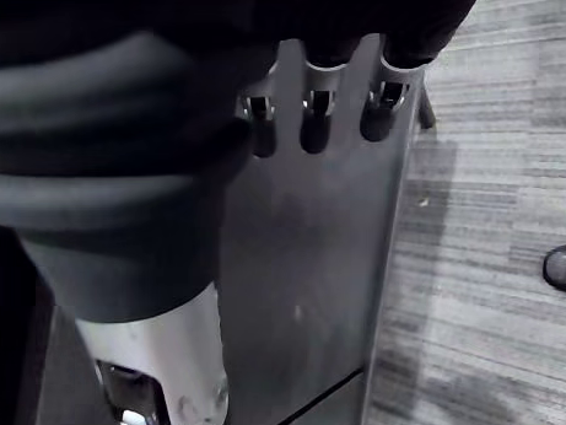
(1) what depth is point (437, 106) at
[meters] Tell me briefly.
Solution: 0.656 m or so.
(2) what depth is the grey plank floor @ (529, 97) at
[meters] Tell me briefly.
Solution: 0.587 m or so.
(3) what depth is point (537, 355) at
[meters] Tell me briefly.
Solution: 0.529 m or so.
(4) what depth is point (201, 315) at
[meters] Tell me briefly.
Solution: 0.069 m or so.
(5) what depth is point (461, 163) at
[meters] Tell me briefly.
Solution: 0.620 m or so.
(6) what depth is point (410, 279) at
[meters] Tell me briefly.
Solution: 0.634 m or so.
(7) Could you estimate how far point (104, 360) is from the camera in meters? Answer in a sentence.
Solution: Point (104, 360) sits about 0.065 m away.
